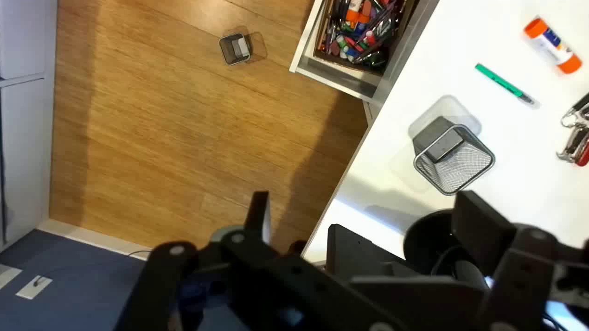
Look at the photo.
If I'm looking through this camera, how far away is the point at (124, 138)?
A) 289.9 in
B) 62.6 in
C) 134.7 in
B) 62.6 in
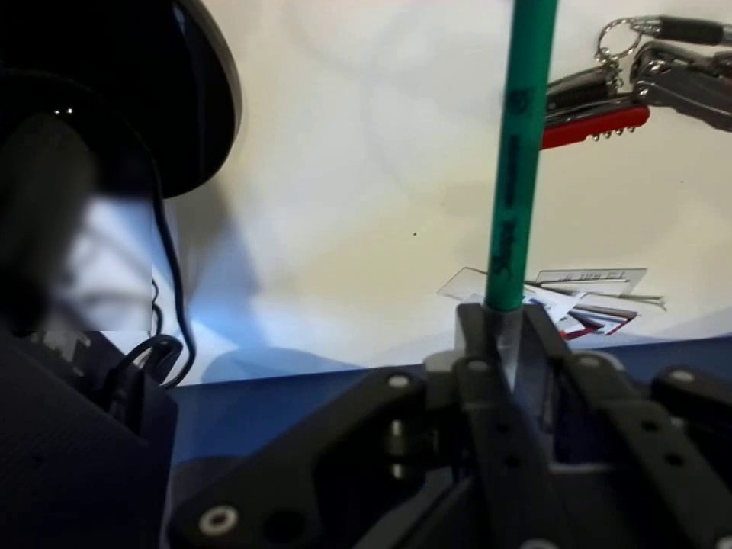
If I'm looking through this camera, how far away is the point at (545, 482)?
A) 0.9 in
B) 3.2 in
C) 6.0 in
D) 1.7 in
B) 3.2 in
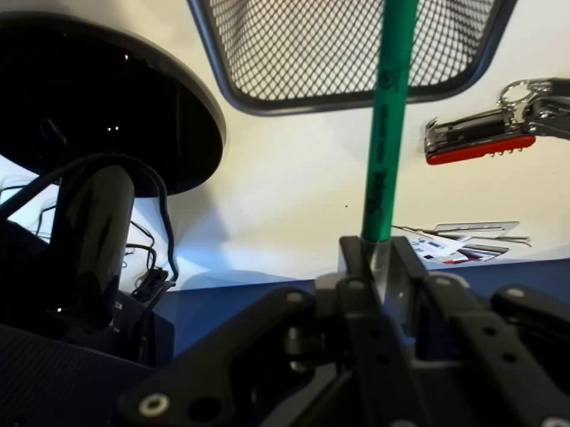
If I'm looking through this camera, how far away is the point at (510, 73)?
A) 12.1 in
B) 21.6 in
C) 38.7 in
A) 12.1 in
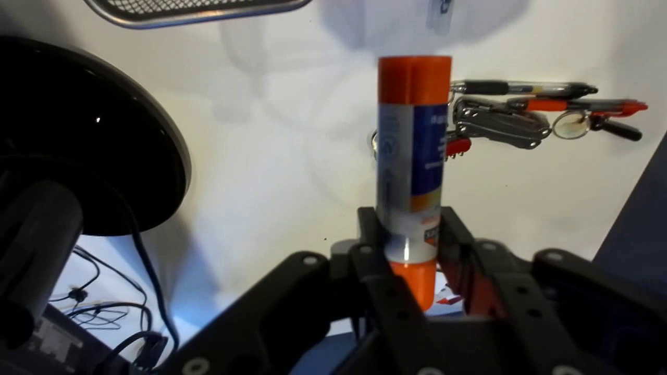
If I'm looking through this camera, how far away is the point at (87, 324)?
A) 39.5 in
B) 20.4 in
B) 20.4 in
